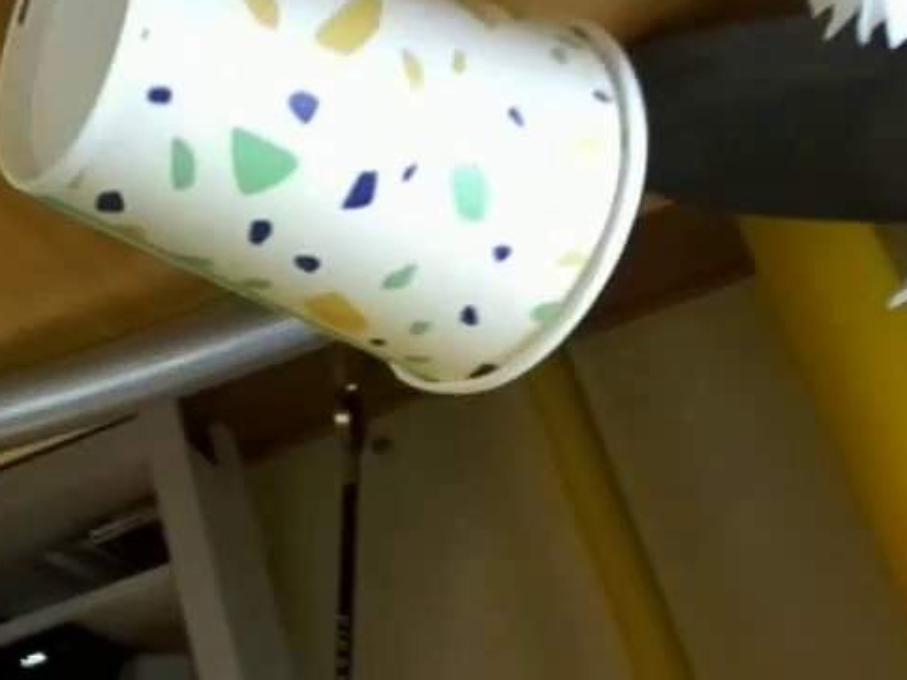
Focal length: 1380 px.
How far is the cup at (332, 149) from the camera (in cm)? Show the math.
Real size ≈ 12.3 cm
Opposite edges: (7, 41), (623, 247)
Apparent size = √((623 − 7)² + (247 − 41)²) = 650 px
Depth = focal length × real size ÷ apparent size = 1380 × 12.3 ÷ 650 = 26.1 cm
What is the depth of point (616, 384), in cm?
207.6
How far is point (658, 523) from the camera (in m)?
1.975
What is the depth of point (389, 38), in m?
0.244
